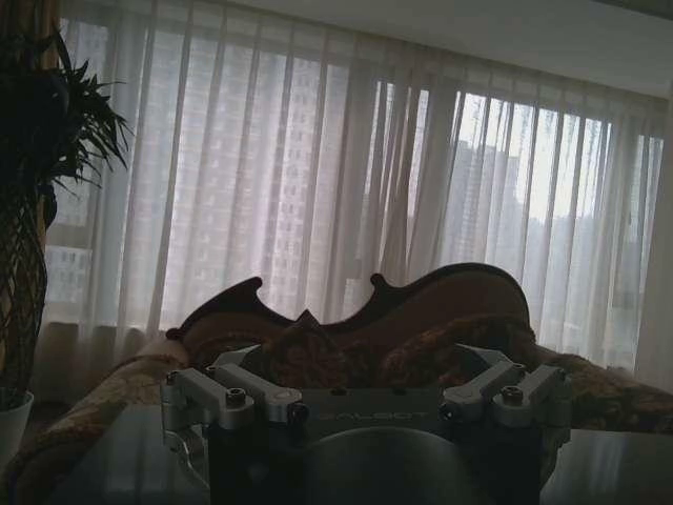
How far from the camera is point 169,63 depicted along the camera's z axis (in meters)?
2.254

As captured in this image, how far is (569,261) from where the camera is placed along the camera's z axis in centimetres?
273.4

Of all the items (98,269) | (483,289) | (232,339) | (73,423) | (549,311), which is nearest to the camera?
(73,423)

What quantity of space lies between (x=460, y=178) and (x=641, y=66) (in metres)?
1.083

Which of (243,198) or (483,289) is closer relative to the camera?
(483,289)

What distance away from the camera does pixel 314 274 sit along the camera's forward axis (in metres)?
2.434

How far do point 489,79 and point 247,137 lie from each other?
1572 millimetres

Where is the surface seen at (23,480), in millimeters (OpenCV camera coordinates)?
(-637, 460, 828)

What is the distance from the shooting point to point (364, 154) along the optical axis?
2.469 metres

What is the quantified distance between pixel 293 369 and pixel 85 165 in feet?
5.424

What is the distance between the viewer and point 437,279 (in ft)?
6.331

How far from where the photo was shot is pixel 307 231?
2.420m

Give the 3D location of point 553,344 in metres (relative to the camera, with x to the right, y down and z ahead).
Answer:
(1.421, 0.595, 2.698)

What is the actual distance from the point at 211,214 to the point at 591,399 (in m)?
1.964

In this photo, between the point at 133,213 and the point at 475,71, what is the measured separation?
2231 millimetres

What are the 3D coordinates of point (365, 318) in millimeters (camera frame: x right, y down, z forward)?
(125, 291, 1886)

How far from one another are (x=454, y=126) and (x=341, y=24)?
3.011 ft

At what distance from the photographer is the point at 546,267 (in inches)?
106.41

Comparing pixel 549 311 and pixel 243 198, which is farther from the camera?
pixel 549 311

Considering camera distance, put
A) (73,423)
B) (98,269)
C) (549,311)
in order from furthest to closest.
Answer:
(549,311)
(98,269)
(73,423)

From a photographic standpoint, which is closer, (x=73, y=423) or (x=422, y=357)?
(x=73, y=423)

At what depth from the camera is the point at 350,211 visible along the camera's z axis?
2463 mm

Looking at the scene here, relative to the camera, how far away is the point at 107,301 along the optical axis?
2.241 m
